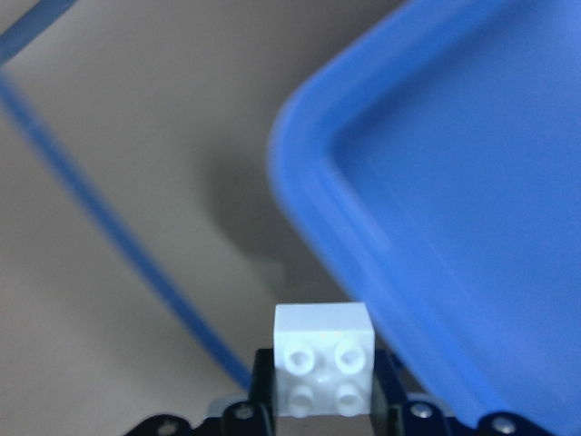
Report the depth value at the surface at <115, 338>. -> 22.3 centimetres, roughly.
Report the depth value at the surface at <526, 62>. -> 19.6 centimetres, roughly.
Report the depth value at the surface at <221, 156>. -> 20.5 centimetres, roughly.
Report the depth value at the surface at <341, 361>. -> 13.2 centimetres, roughly.
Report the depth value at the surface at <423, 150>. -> 20.3 centimetres, roughly.
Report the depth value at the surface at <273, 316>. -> 21.9 centimetres, roughly.
